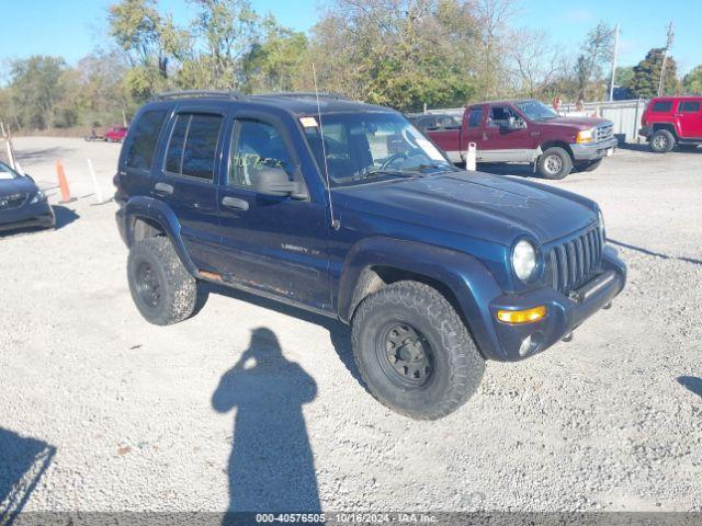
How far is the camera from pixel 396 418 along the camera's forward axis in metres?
3.72

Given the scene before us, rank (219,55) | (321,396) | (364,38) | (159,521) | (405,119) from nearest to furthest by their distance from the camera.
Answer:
(159,521), (321,396), (405,119), (364,38), (219,55)

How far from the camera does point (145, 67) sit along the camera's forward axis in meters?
46.3

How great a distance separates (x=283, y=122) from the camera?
415 cm

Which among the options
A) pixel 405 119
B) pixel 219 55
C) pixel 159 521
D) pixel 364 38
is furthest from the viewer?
pixel 219 55

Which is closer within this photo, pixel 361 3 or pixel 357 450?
pixel 357 450

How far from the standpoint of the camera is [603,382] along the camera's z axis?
4.01 metres

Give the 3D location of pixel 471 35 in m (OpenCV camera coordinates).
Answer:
(6.52, -12.36, 30.77)

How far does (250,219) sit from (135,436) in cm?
171

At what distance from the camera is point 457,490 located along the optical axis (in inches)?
119

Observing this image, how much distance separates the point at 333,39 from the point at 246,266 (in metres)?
26.6

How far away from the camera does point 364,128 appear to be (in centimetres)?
450

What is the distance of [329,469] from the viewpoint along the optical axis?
10.6 ft

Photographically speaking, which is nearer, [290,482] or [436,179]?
[290,482]

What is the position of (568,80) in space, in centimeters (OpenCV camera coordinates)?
(1444, -1211, 3759)

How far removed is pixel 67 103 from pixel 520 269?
73.1m

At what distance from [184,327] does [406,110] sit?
2591 centimetres

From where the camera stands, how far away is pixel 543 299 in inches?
128

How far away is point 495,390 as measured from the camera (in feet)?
13.1

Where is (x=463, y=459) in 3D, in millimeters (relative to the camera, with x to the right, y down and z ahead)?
(651, 1140, 3281)

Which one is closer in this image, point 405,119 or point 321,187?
point 321,187

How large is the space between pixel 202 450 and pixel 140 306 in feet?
8.03

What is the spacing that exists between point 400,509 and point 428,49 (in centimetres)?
2827
